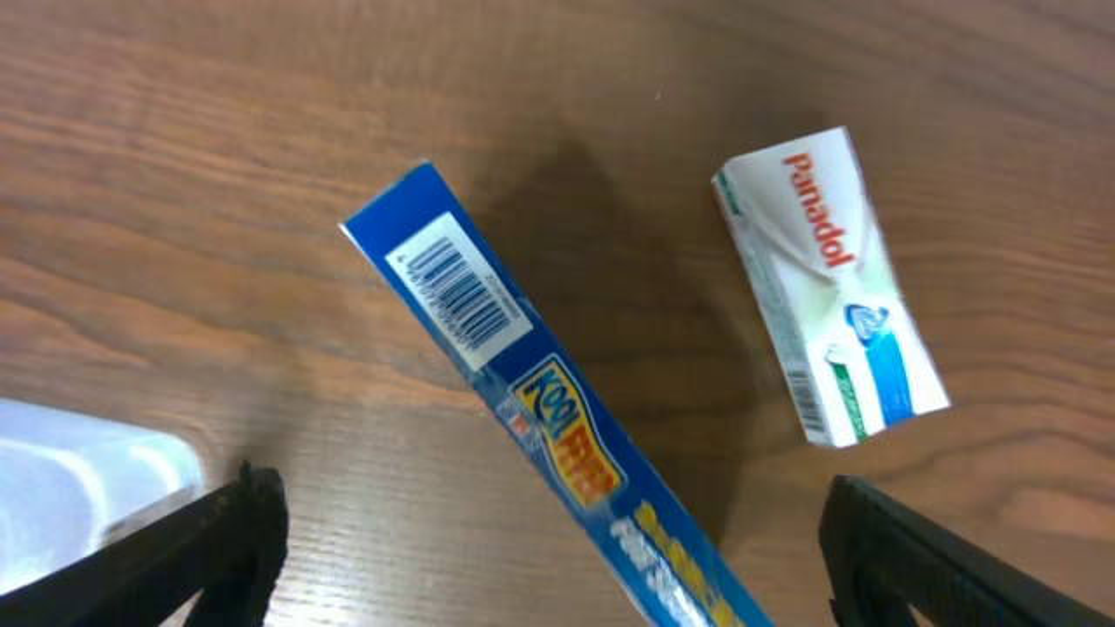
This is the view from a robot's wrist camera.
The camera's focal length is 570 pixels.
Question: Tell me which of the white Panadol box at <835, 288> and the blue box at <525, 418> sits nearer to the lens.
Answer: blue box

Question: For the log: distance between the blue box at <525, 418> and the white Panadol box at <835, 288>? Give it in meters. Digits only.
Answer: 0.148

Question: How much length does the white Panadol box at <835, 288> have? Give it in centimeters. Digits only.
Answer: 11.8

